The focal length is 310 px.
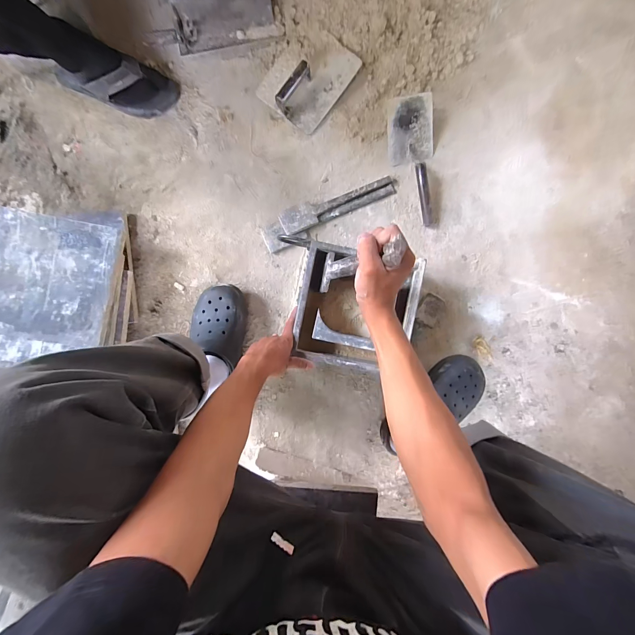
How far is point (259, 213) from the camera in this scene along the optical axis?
2.370ft

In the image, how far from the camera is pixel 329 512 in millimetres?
436

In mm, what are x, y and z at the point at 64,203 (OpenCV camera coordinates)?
(-591, -268, 718)

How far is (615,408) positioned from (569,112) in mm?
712

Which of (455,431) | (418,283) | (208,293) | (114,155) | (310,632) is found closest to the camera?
(310,632)

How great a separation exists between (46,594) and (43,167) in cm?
88.7

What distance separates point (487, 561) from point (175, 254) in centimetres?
74.6

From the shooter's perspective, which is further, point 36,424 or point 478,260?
point 478,260

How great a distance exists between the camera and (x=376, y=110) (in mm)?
736

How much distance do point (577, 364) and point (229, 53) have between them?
111.9 cm

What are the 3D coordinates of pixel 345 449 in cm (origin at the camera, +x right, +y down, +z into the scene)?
(6.7, 31.0, 71.8)

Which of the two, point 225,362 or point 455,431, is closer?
point 455,431

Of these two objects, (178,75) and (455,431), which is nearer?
(455,431)

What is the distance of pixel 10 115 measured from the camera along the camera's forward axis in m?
0.739

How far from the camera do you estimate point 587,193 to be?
70.7 cm

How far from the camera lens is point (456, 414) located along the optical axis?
0.655 metres

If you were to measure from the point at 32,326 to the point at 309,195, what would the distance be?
25.22 inches

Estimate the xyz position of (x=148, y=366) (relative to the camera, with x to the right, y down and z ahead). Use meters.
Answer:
(-0.224, 0.064, 0.407)

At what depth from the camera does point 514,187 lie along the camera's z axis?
0.724 meters

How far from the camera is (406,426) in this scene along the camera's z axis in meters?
0.371

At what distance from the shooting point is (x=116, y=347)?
35.9 cm

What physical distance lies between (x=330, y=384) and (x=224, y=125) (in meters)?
0.671

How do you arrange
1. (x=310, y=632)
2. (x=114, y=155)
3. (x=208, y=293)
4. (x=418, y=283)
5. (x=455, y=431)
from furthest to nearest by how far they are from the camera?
1. (x=114, y=155)
2. (x=208, y=293)
3. (x=418, y=283)
4. (x=455, y=431)
5. (x=310, y=632)
